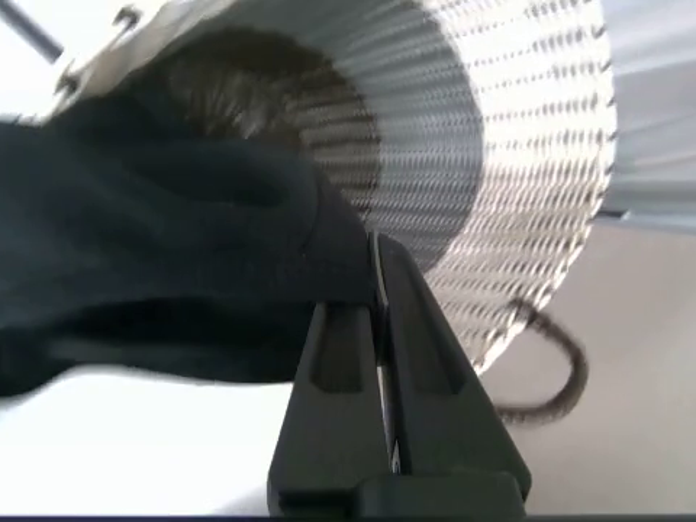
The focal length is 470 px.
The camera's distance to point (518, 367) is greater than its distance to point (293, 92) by 0.425 m.
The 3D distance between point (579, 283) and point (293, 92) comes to 0.819 m.
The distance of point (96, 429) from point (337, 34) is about 0.574 m.
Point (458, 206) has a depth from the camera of 0.577 m.
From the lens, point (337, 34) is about 0.510 m away.
